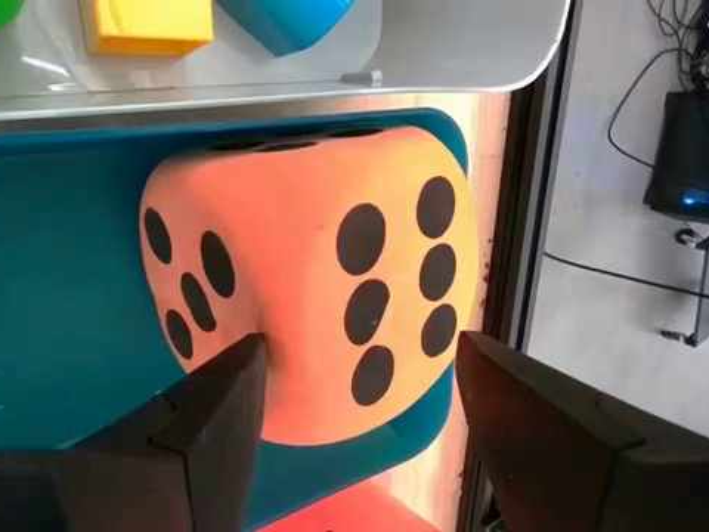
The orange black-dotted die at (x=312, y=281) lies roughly 0.9 inches from the fingertips.
